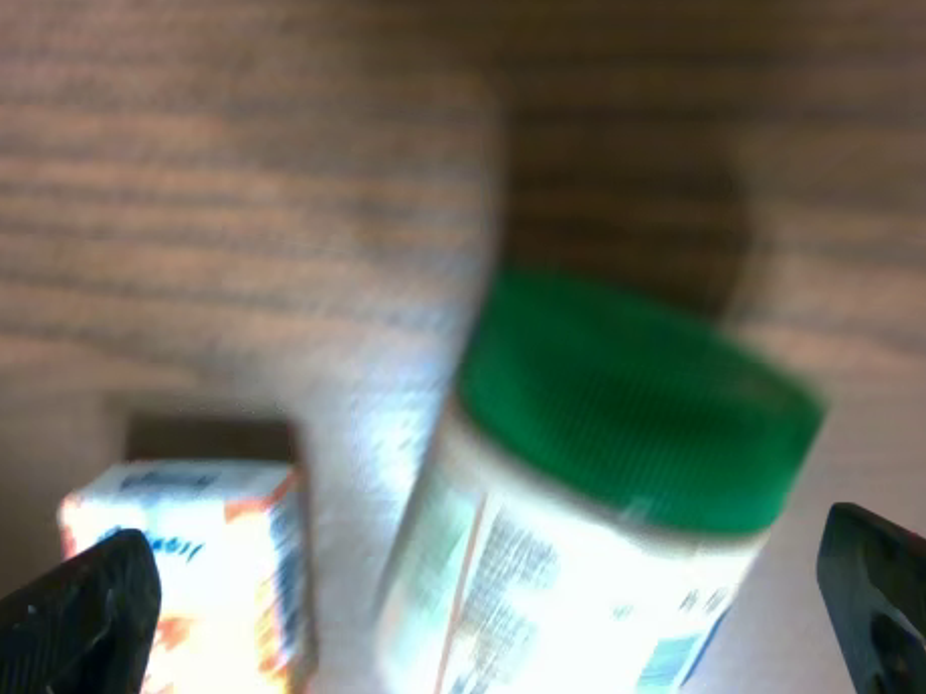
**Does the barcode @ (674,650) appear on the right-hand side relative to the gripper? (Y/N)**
Y

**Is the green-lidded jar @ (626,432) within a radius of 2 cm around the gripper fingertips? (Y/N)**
N

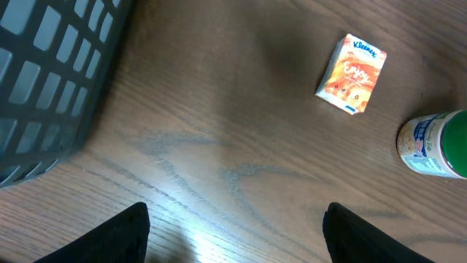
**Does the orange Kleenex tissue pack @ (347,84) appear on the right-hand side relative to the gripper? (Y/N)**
Y

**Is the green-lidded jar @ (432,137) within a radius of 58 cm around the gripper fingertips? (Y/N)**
Y

